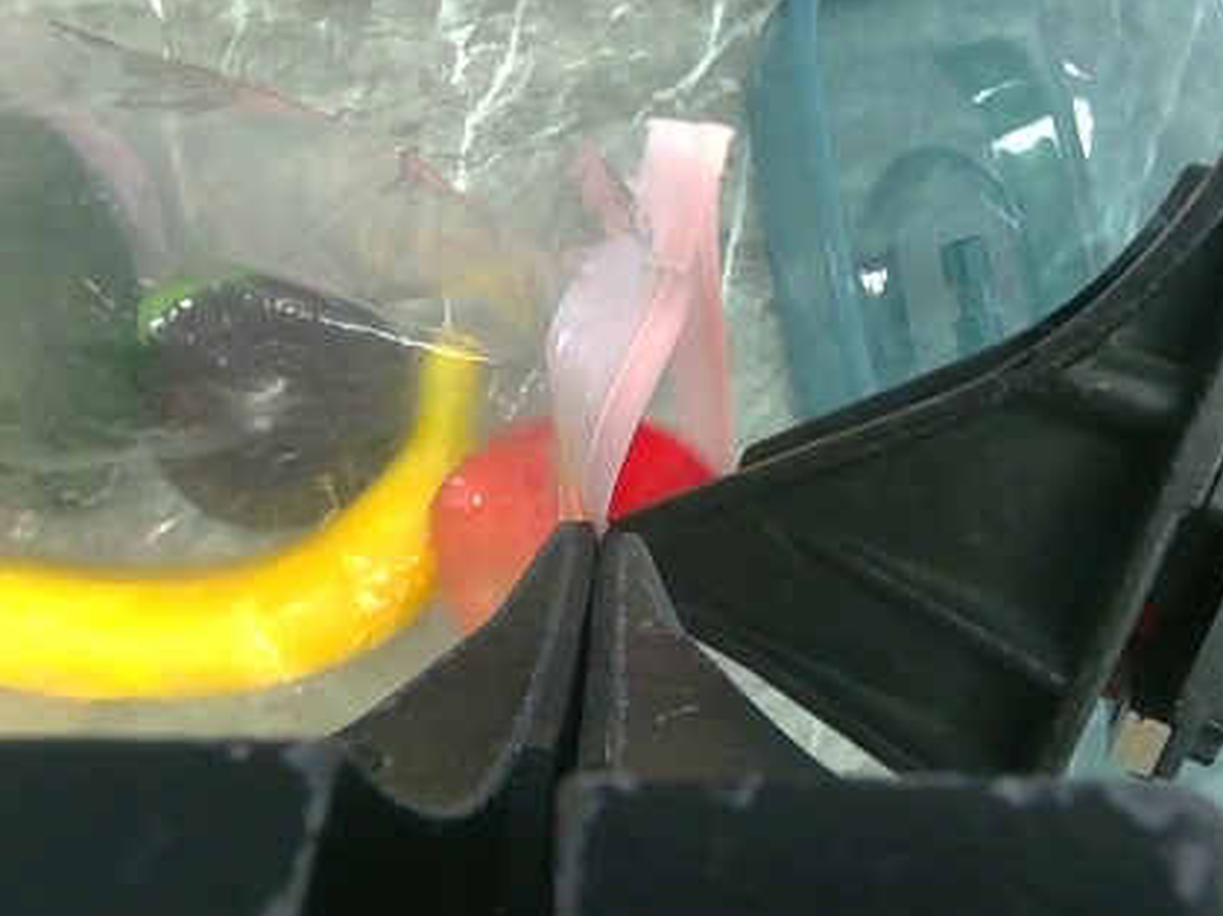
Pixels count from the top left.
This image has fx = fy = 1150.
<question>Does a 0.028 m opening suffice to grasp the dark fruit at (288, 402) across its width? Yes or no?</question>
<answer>No</answer>
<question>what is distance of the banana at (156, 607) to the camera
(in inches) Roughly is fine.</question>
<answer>Close to 11 in.</answer>
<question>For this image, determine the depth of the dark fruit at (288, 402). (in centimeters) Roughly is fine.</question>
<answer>The depth is 29 cm.</answer>
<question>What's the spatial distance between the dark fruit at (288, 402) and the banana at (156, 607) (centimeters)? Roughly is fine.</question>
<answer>Just about 6 cm.</answer>
